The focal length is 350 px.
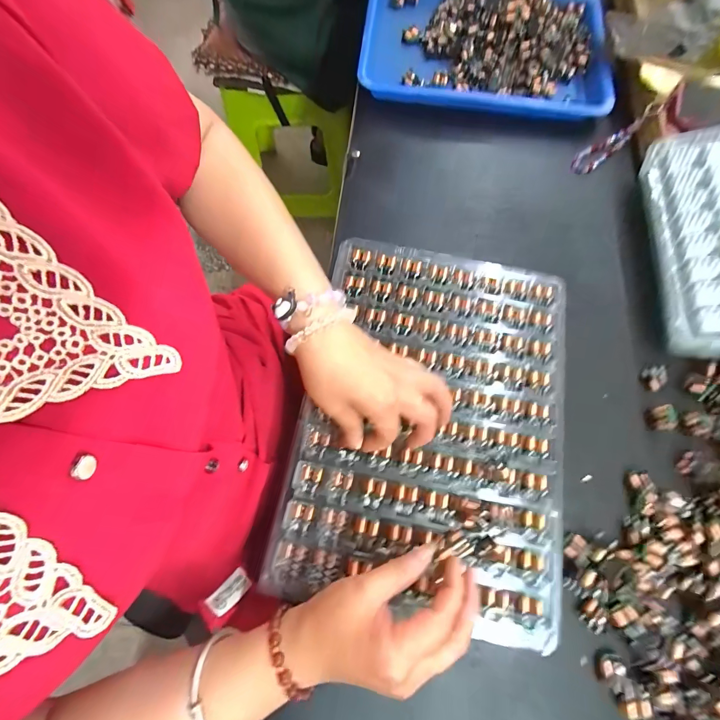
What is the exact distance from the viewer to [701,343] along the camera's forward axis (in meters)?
0.338

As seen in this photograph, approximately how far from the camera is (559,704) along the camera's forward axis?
28.6 centimetres

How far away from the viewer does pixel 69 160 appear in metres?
0.151

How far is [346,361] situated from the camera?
0.253 metres

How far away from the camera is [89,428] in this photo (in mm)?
168

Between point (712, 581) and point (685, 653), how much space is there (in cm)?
6.3

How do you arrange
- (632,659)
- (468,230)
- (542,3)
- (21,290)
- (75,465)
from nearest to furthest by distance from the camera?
1. (21,290)
2. (75,465)
3. (632,659)
4. (468,230)
5. (542,3)

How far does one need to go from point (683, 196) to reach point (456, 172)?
0.243m

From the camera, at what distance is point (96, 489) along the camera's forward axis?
17.1 cm

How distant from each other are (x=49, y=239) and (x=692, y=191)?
55.3 centimetres

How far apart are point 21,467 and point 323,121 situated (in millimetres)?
962

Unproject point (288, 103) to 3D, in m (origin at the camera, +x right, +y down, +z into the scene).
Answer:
(-0.171, -0.618, 0.852)

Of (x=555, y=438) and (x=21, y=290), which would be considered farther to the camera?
(x=555, y=438)

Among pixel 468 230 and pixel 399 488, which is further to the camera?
pixel 468 230

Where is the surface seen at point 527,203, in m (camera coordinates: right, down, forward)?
(0.208, -0.194, 0.440)

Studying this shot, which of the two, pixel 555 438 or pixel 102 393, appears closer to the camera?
pixel 102 393

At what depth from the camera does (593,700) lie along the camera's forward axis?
0.286 metres

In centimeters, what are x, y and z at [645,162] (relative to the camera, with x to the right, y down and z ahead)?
(33.6, -23.2, 41.7)

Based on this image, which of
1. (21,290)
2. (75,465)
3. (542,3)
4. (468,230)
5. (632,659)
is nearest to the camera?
(21,290)

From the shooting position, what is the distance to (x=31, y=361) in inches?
5.75

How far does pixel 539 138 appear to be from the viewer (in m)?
0.459

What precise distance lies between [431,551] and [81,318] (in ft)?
0.833

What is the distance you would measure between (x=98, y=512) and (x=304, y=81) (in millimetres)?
900
